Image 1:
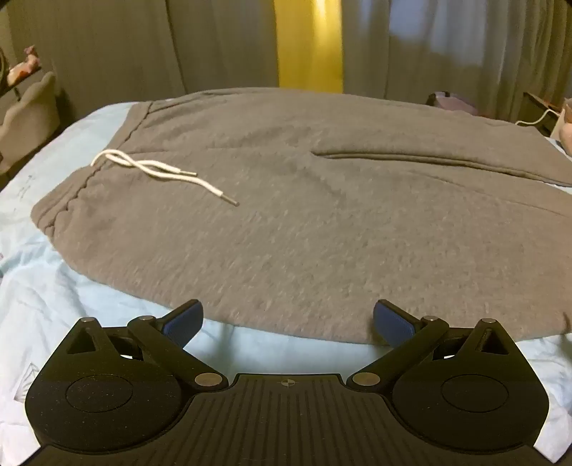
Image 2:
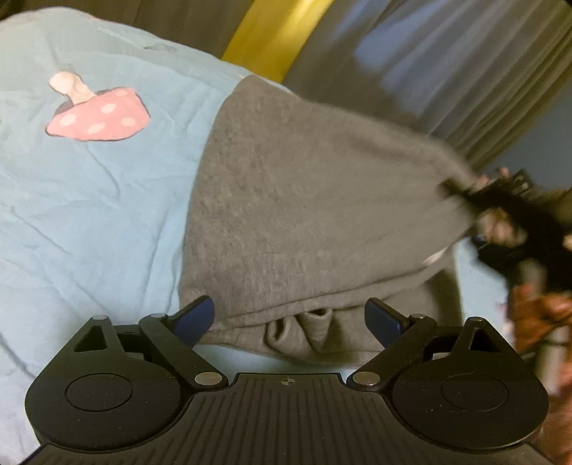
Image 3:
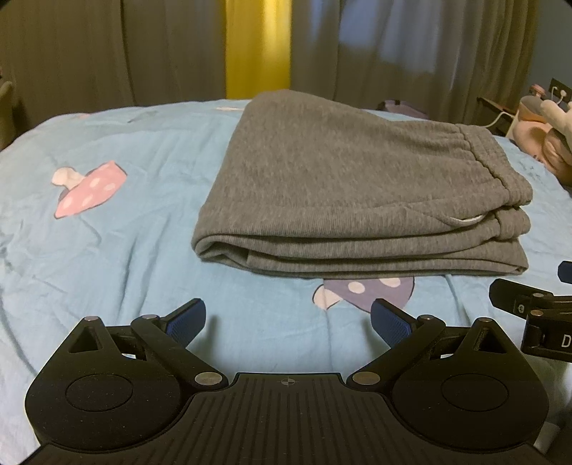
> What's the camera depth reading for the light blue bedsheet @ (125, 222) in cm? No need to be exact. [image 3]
22 cm
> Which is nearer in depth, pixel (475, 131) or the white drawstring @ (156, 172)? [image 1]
the white drawstring @ (156, 172)
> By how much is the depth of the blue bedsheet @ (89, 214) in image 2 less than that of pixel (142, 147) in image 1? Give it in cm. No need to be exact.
18 cm
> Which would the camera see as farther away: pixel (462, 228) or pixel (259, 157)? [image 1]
pixel (259, 157)
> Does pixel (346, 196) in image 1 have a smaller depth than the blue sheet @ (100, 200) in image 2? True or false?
false
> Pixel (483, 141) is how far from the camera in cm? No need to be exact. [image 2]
128 cm
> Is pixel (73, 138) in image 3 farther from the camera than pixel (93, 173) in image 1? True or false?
true
